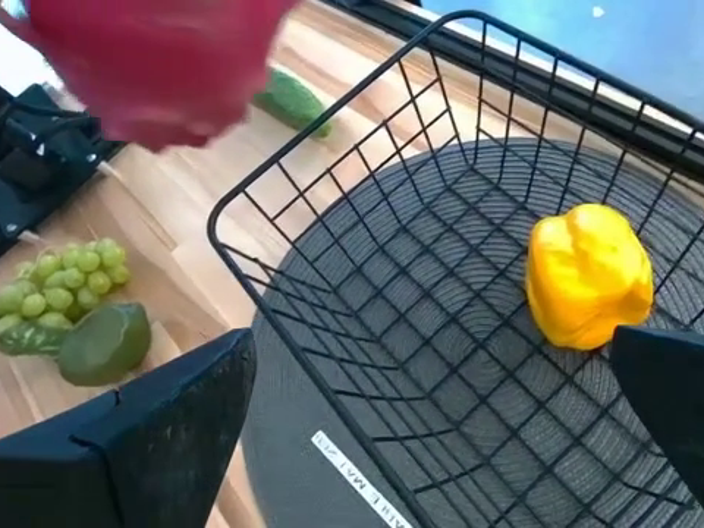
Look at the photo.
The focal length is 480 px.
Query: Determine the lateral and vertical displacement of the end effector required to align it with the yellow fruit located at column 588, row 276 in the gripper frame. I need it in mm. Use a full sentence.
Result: The sideways and vertical offset from the gripper's axis to the yellow fruit located at column 588, row 276 is 101 mm to the right and 45 mm down.
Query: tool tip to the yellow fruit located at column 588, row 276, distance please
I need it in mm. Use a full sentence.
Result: The gap between the jaw tips and the yellow fruit located at column 588, row 276 is about 190 mm.
